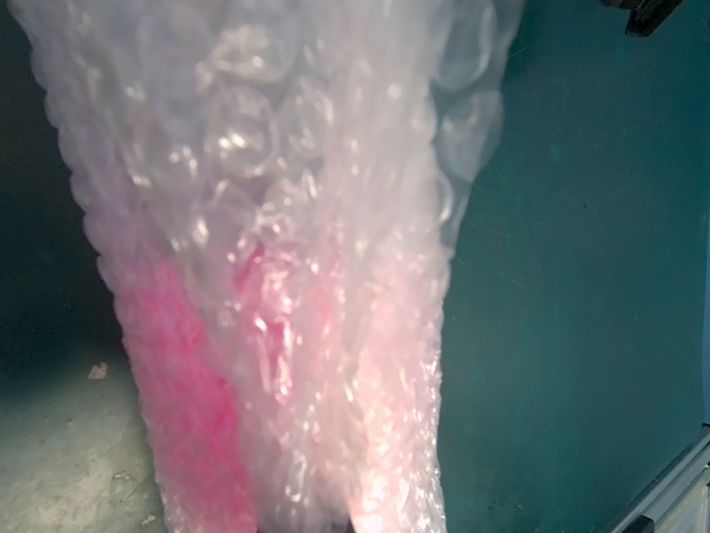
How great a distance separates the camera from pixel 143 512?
0.14m

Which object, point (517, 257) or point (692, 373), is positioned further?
point (692, 373)

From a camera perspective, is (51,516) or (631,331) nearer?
(51,516)

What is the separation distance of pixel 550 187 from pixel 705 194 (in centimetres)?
30.0

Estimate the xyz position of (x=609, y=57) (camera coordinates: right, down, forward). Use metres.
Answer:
(0.187, -0.146, 0.316)

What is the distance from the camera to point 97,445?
0.13m

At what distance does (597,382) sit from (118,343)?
0.36m

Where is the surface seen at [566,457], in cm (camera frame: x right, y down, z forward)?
(16.2, 13.9, 33.6)

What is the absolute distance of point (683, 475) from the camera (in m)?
0.50

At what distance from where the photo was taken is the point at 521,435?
0.958 feet

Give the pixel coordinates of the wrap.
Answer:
(267, 133)

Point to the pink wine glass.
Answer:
[176, 373]

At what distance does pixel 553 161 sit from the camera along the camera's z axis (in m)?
0.28

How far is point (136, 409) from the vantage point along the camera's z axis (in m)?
0.14

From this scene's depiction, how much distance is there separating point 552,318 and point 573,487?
145mm

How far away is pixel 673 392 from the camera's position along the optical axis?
46.8 cm

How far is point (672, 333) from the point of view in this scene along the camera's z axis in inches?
17.63

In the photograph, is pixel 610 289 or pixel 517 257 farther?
pixel 610 289

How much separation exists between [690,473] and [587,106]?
452 millimetres
